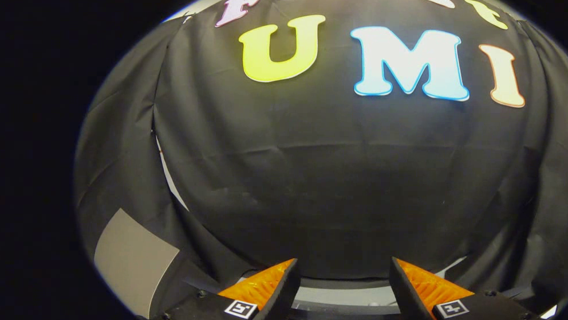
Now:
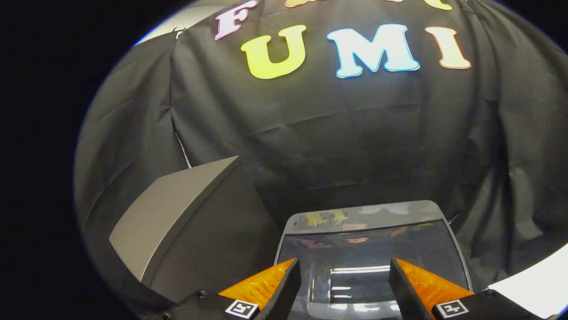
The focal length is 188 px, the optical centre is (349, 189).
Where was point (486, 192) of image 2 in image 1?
[495, 248]
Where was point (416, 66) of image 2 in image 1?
[465, 95]
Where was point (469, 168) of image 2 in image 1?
[486, 223]
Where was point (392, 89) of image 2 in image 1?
[426, 122]
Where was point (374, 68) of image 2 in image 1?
[408, 88]
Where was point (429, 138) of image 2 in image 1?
[454, 190]
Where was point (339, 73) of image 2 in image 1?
[359, 87]
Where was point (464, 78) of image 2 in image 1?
[512, 118]
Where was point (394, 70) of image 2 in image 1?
[434, 96]
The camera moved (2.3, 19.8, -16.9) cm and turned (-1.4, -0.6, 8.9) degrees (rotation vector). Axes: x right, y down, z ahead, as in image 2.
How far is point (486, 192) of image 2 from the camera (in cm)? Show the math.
In image 1: (495, 248)
Lens distortion: too large to triangulate
Estimated depth ≈ 88.1 cm
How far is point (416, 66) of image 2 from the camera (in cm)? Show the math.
In image 1: (465, 95)
Lens distortion: too large to triangulate
Estimated depth ≈ 59.4 cm
